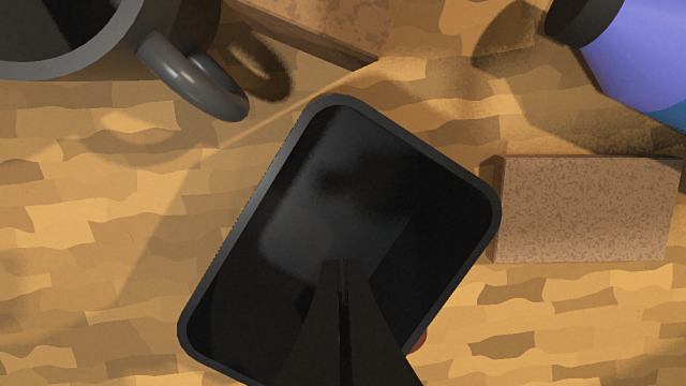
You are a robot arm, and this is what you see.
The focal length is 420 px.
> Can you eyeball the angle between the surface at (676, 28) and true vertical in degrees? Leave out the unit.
64
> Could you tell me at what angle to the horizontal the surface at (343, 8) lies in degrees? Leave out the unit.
0
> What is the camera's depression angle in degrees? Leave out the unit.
76
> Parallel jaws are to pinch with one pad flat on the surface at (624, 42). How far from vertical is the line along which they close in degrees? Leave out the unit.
44
